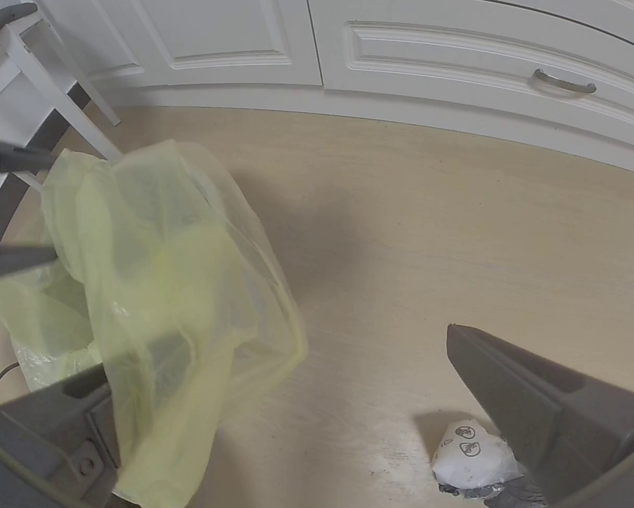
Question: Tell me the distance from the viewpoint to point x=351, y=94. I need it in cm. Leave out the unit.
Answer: 44.1

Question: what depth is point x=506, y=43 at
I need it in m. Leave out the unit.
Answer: 0.248

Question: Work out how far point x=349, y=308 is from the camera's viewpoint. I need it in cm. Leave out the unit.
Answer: 38.7

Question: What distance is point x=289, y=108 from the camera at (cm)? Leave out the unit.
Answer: 52.5

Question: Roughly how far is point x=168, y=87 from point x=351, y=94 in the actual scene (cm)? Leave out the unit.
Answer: 47.2

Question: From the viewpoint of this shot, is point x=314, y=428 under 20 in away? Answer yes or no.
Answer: Yes.

